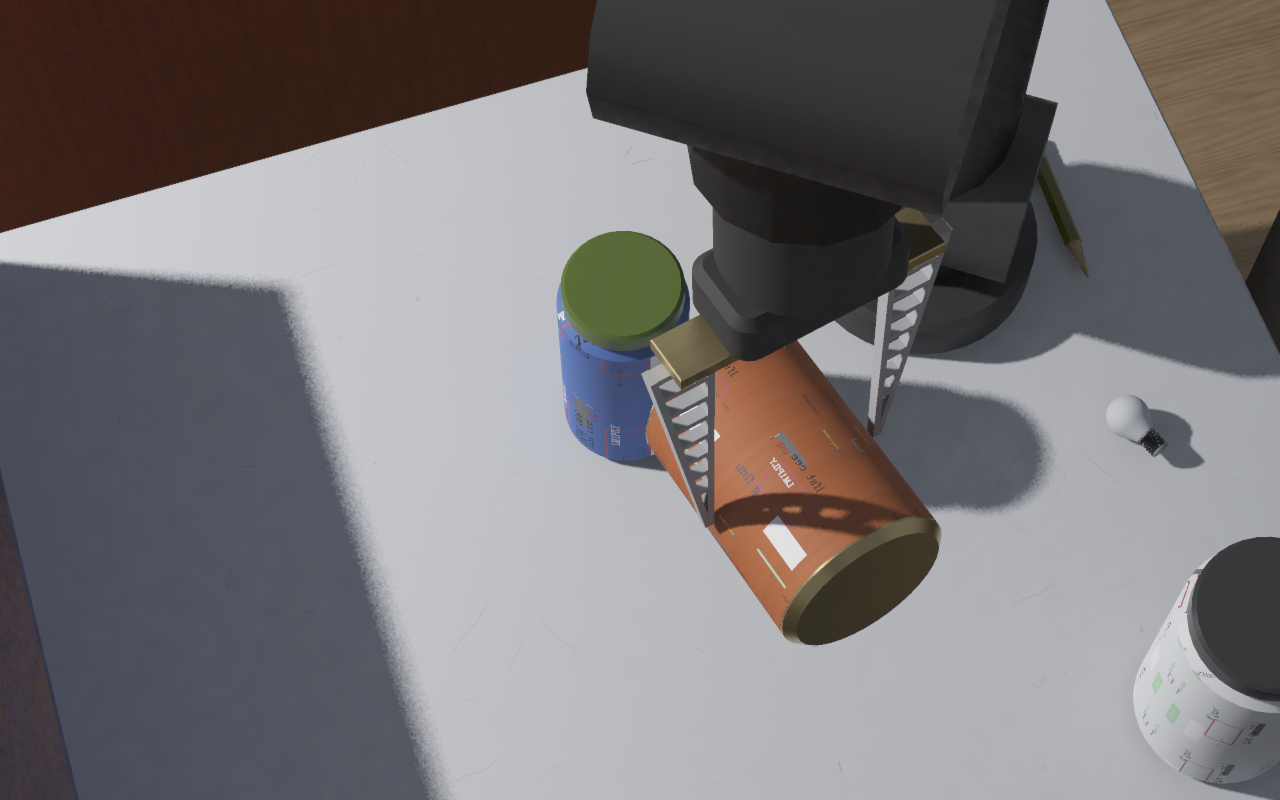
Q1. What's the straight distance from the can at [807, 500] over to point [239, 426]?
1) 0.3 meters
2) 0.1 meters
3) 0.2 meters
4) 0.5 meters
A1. 4

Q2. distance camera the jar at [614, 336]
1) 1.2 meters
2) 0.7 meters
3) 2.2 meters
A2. 1

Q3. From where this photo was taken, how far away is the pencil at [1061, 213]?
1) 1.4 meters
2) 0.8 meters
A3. 1

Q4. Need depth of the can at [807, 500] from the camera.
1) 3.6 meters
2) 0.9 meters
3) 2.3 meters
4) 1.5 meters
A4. 2

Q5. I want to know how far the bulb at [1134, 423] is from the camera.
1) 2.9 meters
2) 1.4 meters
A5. 2

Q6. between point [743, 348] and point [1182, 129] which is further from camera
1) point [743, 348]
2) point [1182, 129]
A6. 2

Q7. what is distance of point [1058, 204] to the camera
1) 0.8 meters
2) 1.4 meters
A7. 2

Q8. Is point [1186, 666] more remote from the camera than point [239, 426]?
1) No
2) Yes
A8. 1

